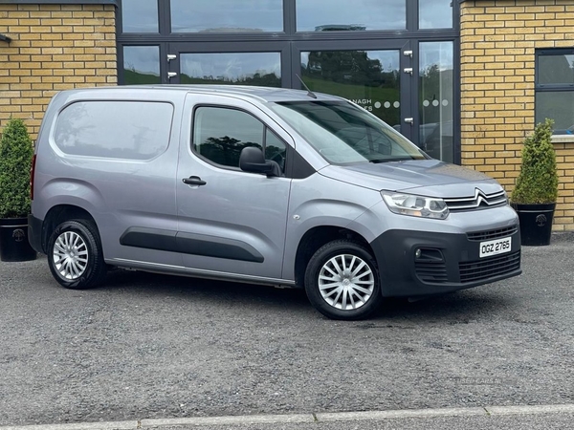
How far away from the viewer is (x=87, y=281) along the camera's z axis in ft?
29.6

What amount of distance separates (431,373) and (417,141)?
22.8 feet

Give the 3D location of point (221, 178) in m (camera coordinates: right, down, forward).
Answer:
(-0.53, -0.30, 8.13)

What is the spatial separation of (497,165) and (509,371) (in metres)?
6.69

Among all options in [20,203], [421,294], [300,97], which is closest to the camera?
[421,294]

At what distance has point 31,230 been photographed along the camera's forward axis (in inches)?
370

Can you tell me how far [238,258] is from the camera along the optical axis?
8.05 metres

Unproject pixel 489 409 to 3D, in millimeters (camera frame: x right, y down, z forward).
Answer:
(1075, 1034, 5320)

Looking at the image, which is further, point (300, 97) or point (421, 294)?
point (300, 97)

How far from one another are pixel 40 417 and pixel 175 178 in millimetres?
3341

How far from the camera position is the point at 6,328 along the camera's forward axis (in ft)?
24.9

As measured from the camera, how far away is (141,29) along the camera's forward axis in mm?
12562

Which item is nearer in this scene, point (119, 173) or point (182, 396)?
point (182, 396)

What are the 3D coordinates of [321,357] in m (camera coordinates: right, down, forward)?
(0.23, 0.93, 6.48)

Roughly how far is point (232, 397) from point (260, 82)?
24.7 feet

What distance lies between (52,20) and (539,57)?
19.8 feet

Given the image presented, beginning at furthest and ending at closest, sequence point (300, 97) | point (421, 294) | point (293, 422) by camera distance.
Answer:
point (300, 97)
point (421, 294)
point (293, 422)

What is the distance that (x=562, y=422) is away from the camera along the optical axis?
16.7 feet

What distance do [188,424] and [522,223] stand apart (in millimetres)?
7320

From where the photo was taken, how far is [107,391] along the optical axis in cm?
579

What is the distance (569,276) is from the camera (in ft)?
31.1

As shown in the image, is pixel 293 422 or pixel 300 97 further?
pixel 300 97

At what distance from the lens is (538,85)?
493 inches
